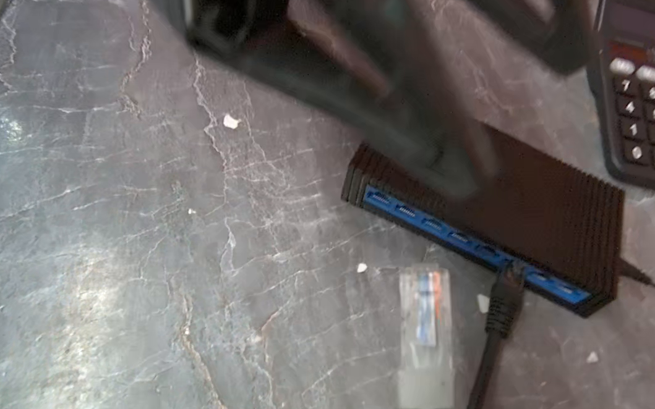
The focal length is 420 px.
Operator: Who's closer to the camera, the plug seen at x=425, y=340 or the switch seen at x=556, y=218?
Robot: The plug.
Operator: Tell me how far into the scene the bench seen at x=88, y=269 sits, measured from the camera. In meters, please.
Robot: I'd estimate 0.195 m.
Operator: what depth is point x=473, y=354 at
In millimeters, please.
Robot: Looks like 183 mm.
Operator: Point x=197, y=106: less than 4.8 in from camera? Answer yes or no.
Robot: no
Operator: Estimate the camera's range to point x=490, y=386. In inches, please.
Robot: Estimated at 7.0 in.
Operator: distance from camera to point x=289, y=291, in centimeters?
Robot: It's about 19.4 cm away.
